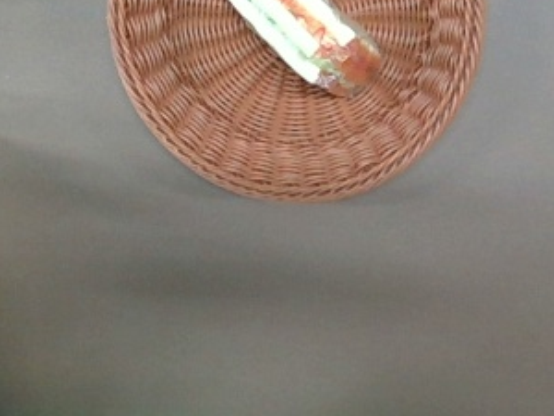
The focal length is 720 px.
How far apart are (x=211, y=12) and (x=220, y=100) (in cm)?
7.4

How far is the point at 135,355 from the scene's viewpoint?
716 millimetres

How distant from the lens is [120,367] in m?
0.720

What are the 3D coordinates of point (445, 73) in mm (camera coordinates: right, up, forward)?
(139, 110, 580)

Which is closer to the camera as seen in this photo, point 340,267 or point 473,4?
point 473,4

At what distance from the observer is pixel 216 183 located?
0.606 m

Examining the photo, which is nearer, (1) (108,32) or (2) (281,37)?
(2) (281,37)

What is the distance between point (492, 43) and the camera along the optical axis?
61.0cm

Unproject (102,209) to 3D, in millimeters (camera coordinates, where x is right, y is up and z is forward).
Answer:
(-160, -2, 674)

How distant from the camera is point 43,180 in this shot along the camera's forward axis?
26.34 inches

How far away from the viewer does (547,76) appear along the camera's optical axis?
24.21 inches

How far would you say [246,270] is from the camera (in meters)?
0.683

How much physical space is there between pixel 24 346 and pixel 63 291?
0.074 m

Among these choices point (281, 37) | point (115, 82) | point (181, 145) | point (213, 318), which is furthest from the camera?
point (213, 318)

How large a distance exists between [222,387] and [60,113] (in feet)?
1.001

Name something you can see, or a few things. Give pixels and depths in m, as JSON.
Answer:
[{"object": "round reddish-brown basket", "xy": [174, 98], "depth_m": 0.611}, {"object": "sandwich", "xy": [294, 17], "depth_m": 0.511}]

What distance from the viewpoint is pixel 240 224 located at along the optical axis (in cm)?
67.0

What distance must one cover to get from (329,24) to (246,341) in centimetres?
33.8
